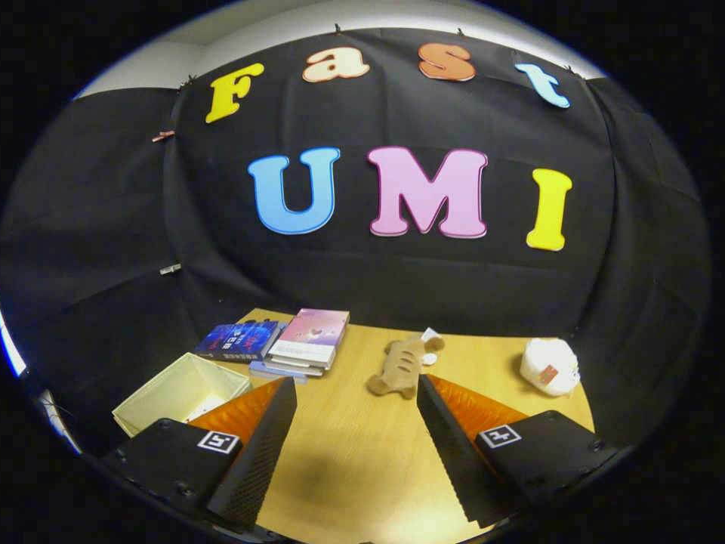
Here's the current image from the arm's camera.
Measure how far the wooden table seen at (351, 452) and the cream fabric storage box seen at (181, 392) are from each other. Answer in cm. Return JSON. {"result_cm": 39.7}
Which one is deeper in the image, the red tag seen at (547, 372) or the dark blue book seen at (239, 340)? Return JSON. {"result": "dark blue book"}
Give me the depth of the wooden table seen at (351, 452). Answer in cm. Return JSON. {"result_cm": 35.2}
Find the depth of the surface at (236, 138). Answer in cm. Return JSON. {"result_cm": 70.2}
Compute the depth of the cream fabric storage box seen at (181, 392) in camera coordinates. Answer in cm. Return JSON. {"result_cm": 37.7}
How much further from the camera does the surface at (488, 291) appear to be than the surface at (195, 395)? Answer in cm. Return JSON. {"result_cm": 32.4}
How much depth separates the surface at (434, 457) from the surface at (522, 366)? Answer in cm. Return JSON. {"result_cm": 14.8}
